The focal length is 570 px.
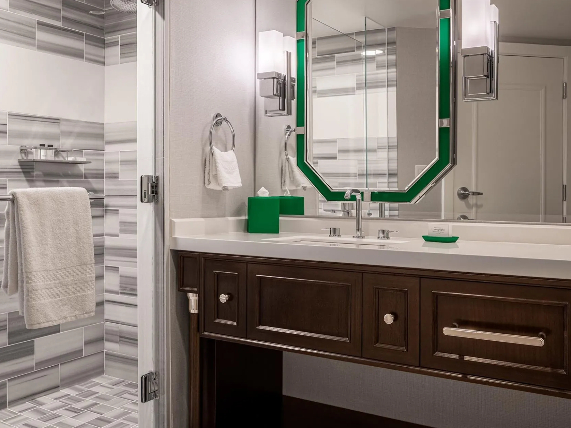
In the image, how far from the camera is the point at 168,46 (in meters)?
2.19

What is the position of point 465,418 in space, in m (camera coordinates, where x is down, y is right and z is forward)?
(0.79, 0.69, 2.26)

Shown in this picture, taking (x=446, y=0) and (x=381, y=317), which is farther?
(x=446, y=0)

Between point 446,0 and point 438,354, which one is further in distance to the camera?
point 446,0

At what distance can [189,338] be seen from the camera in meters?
2.31

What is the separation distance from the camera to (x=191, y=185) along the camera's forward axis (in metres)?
2.34

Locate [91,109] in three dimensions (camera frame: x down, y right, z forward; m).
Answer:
(-0.38, -0.70, 2.02)

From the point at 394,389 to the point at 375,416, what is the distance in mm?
144

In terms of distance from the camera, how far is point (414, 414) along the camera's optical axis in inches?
93.0

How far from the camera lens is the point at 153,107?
219 cm

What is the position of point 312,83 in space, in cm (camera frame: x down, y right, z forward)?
(-60, 12, 263)

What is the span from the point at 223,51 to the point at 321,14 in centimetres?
49

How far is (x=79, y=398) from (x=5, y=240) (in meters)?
0.71

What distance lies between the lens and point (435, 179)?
2333 mm

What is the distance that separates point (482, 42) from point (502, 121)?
301 millimetres

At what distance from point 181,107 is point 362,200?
866 mm

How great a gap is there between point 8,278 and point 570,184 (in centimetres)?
196

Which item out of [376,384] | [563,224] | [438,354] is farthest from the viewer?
[376,384]

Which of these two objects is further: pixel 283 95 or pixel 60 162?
pixel 283 95

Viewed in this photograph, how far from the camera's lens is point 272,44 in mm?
2587

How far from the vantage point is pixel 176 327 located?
2.25 meters

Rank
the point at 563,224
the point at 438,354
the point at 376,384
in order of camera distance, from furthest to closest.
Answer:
1. the point at 376,384
2. the point at 563,224
3. the point at 438,354

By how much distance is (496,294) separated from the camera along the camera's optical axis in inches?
64.0
